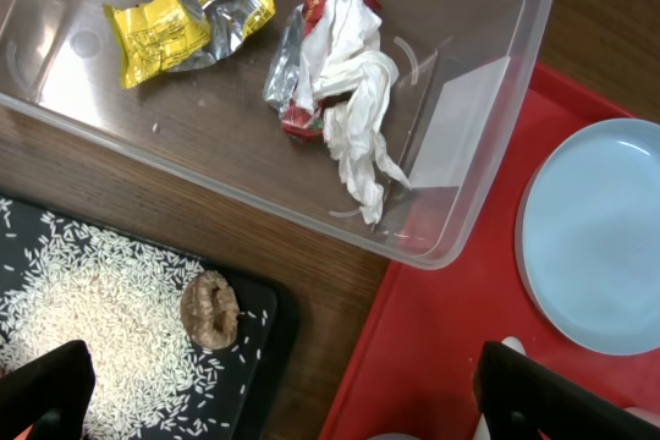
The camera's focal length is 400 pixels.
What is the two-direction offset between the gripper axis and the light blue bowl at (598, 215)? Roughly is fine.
Go 26 centimeters right and 7 centimeters down.
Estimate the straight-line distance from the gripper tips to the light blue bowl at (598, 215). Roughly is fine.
35 centimeters in a straight line.
